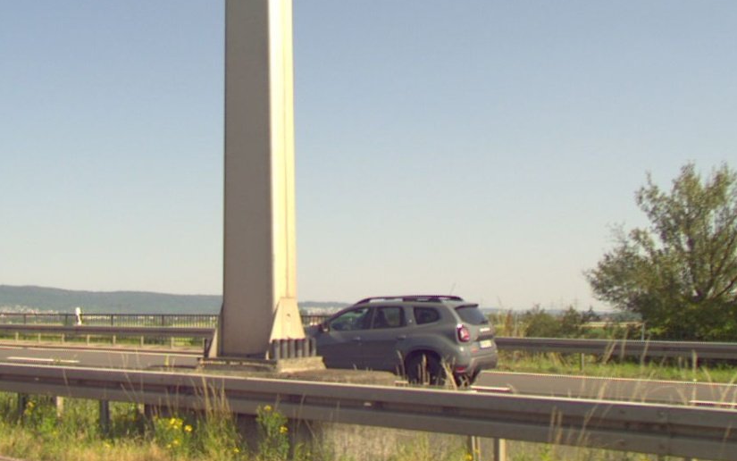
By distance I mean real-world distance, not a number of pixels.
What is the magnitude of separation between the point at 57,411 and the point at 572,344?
30.2ft

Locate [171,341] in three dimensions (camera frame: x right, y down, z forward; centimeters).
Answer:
(-622, 340, 2747)

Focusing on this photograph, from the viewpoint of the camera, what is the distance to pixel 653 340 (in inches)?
940

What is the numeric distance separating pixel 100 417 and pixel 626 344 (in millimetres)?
12988

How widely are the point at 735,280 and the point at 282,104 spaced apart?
20.8 metres

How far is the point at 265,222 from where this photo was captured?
25.9 feet

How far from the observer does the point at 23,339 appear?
32.4 metres

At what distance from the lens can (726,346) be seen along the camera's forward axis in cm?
2231

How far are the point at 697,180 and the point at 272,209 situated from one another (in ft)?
60.5

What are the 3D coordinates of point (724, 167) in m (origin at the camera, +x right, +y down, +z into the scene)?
(8.95, -1.53, 25.08)

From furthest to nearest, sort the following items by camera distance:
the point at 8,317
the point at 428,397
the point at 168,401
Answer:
1. the point at 8,317
2. the point at 168,401
3. the point at 428,397

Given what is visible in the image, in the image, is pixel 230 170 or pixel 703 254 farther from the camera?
pixel 703 254

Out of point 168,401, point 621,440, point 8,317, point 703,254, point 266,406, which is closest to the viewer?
point 621,440

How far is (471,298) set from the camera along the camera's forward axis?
616 inches

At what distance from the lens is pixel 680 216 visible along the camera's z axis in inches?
932

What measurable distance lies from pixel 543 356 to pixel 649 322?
12.1 meters

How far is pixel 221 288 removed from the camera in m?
8.12

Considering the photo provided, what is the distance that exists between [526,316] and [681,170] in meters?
12.2

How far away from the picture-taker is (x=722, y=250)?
24233 millimetres

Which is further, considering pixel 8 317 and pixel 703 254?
pixel 8 317

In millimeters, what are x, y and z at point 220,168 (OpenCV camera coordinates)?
(-1381, -565, 8204)

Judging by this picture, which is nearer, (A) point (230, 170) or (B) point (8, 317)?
(A) point (230, 170)

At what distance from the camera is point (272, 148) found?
798cm
